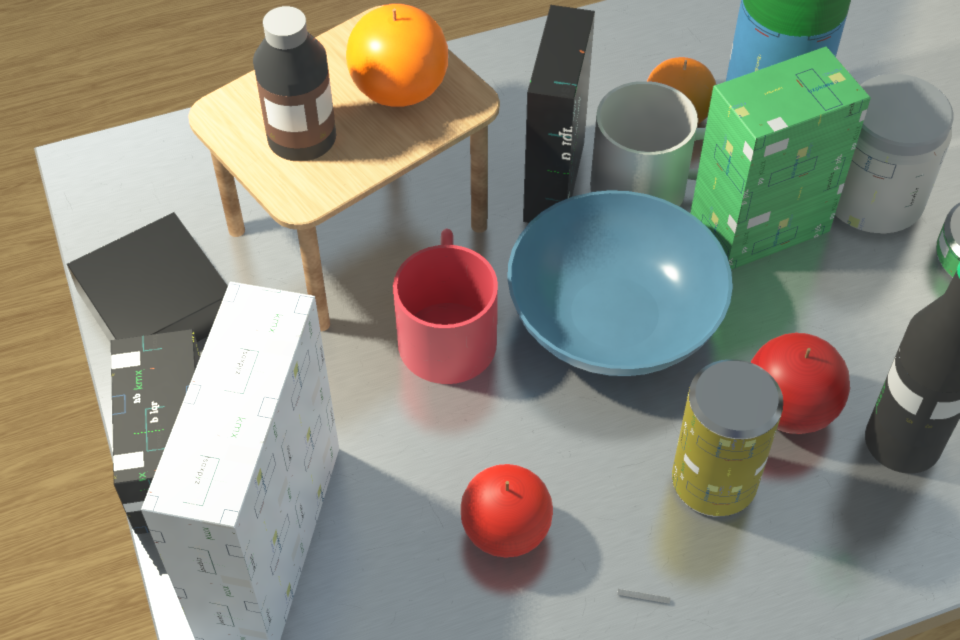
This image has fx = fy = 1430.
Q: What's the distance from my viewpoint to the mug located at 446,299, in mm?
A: 1192 mm
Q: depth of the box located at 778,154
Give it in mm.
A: 1114 mm
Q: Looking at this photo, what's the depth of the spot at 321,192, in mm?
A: 1075 mm
